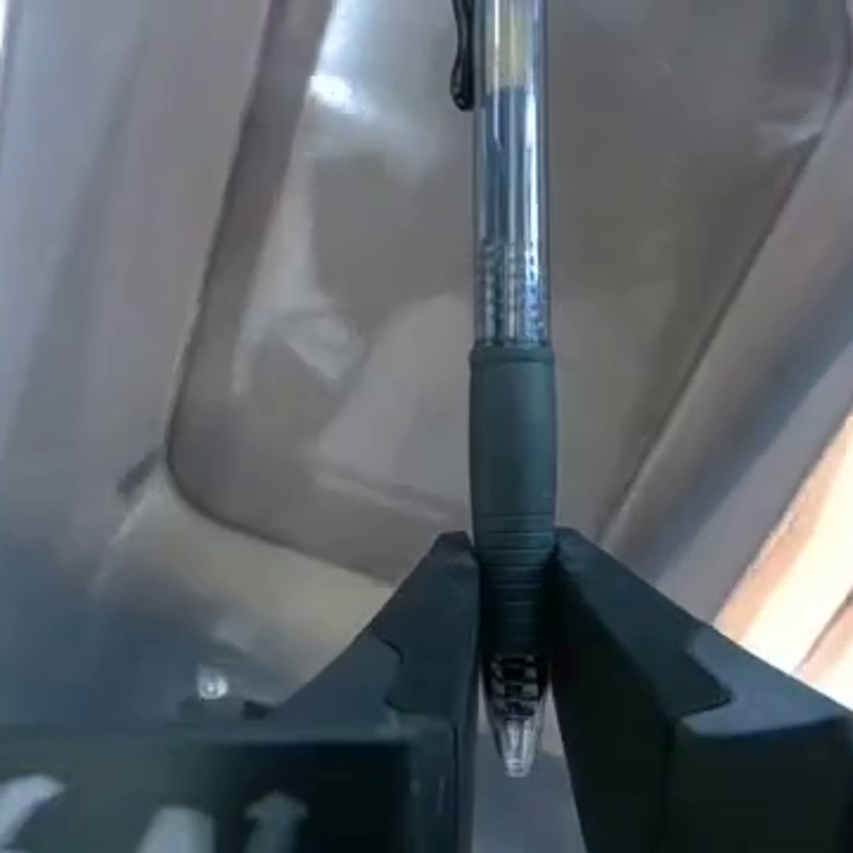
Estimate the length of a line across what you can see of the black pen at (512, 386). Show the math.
Real size ≈ 1.1 cm
Edge pixels: (471, 387), (556, 385)
Apparent size = √((556 − 471)² + (387 − 385)²) = 85 px
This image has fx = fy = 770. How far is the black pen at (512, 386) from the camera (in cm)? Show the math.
Distance from the camera = focal length × real size / apparent size = 770 × 1.1 / 85 = 10.0 cm
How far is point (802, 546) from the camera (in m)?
0.218
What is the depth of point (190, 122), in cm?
17.6
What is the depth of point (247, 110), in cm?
17.5
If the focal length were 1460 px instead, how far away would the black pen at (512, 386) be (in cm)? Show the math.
Distance from the camera = focal length × real size / apparent size = 1460 × 1.1 / 85 = 18.9 cm
